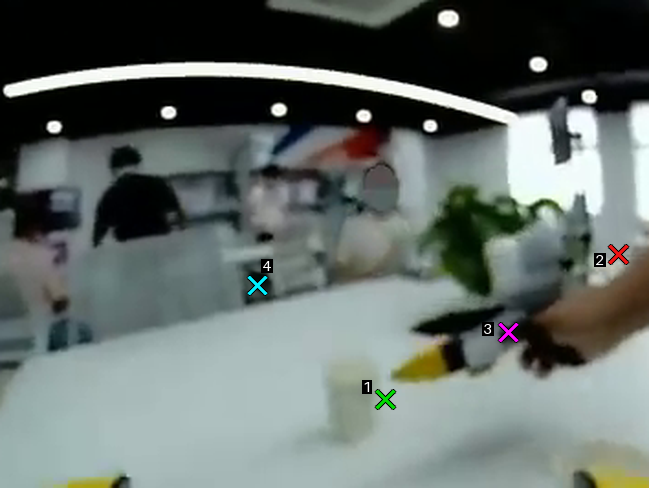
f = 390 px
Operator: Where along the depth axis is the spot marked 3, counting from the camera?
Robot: 31 cm.
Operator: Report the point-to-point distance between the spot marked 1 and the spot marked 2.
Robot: 543 cm.
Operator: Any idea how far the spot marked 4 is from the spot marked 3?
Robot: 276 cm.
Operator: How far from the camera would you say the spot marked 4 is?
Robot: 297 cm.
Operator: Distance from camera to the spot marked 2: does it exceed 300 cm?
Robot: Yes.
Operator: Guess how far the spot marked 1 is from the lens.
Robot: 51 cm.
